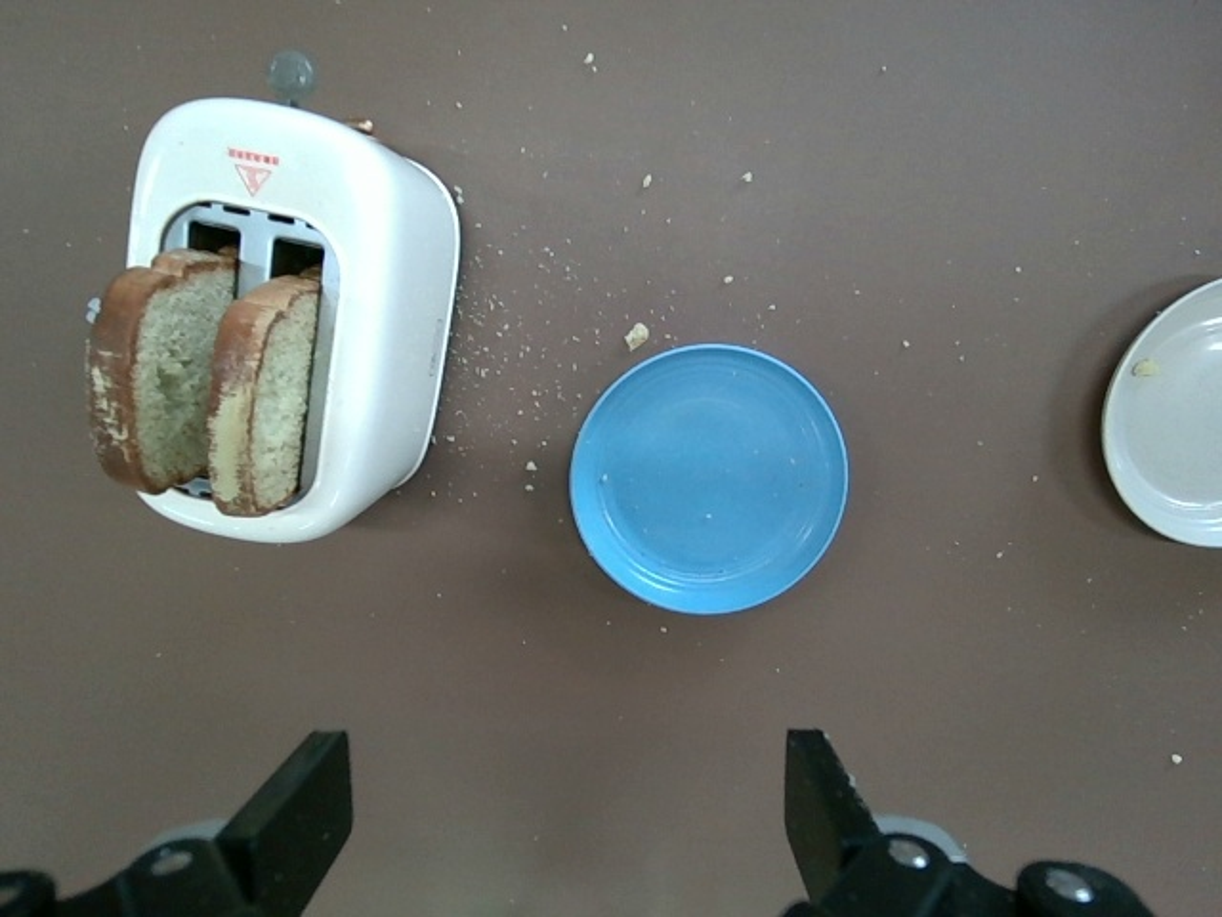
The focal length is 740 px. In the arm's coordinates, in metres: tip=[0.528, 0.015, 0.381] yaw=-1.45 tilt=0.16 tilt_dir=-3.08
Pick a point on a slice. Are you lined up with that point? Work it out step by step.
Slice: at (155, 329)
Where the gripper would land: (607, 426)
Gap right in the image ~ -0.187 m
Gap up in the image ~ 0.084 m
Image right, in the arm's axes = (cos(yaw), sin(yaw)) = (cos(-1.45), sin(-1.45)) = (0.121, -0.993)
Image up, in the arm's axes = (-sin(yaw), cos(yaw)) = (0.993, 0.121)
Move = gap right * image right + gap up * image up = -0.187 * (0.121, -0.993) + 0.084 * (0.993, 0.121) = (0.061, 0.196) m
Goal = tip + move = (0.528, 0.015) + (0.061, 0.196) = (0.589, 0.211) m
Length of the move = sqrt(0.061**2 + 0.196**2) = 0.205 m
Lined up (within 0.02 m)? 0.205 >= 0.02, so no
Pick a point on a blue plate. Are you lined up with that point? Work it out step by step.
Blue plate: at (711, 459)
Where the gripper would land: (607, 426)
Gap right in the image ~ 0.075 m
Gap up in the image ~ -0.027 m
Image right, in the arm's axes = (cos(yaw), sin(yaw)) = (cos(-1.45), sin(-1.45)) = (0.121, -0.993)
Image up, in the arm's axes = (-sin(yaw), cos(yaw)) = (0.993, 0.121)
Move = gap right * image right + gap up * image up = 0.075 * (0.121, -0.993) + (-0.027) * (0.993, 0.121) = (-0.018, -0.078) m
Goal = tip + move = (0.528, 0.015) + (-0.018, -0.078) = (0.510, -0.063) m
Length of the move = sqrt((-0.018)**2 + (-0.078)**2) = 0.080 m
Lined up (within 0.02 m)? 0.080 >= 0.02, so no
